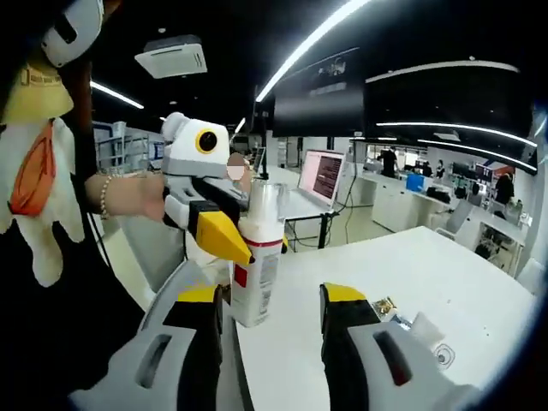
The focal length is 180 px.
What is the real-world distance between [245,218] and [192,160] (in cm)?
10.8

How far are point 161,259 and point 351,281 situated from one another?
29.98 inches

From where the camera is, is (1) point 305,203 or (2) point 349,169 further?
(2) point 349,169

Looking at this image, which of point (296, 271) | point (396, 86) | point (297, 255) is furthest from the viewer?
point (396, 86)

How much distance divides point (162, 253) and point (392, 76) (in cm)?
392.5

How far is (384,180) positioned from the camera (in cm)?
297.2

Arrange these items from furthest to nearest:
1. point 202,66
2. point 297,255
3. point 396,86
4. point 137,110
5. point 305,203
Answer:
point 137,110
point 396,86
point 202,66
point 305,203
point 297,255

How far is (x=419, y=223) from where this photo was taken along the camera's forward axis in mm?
2060

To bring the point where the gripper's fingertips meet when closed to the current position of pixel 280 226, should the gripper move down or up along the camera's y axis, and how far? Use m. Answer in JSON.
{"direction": "up", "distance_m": 0.042}

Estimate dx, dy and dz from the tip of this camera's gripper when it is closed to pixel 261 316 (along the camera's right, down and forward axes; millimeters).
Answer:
(-19, 37, 4)

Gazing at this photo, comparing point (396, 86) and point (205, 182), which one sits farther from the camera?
point (396, 86)

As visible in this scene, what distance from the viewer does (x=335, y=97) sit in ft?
1.793

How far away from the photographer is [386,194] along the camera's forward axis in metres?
2.485

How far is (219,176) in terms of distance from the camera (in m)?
0.215

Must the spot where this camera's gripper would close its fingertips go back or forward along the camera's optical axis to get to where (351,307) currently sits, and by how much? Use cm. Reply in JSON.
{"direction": "back", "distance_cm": 5.3}

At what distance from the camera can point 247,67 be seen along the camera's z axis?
98.07 inches

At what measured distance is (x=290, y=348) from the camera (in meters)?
0.283

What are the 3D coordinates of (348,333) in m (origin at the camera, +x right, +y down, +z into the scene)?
(0.031, 0.052, 0.056)

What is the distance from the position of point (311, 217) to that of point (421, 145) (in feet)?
18.655

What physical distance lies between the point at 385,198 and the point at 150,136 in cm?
641.8

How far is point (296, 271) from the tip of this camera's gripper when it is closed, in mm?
458

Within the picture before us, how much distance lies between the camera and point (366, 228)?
265.1cm

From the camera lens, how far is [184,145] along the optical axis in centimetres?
16.9

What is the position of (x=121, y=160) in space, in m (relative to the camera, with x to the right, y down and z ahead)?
(-4.411, -1.346, 3.838)

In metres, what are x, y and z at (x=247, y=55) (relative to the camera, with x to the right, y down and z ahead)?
(-0.383, -2.387, 2.103)

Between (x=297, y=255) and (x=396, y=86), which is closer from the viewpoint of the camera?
(x=297, y=255)

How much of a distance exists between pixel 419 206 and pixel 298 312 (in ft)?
8.773
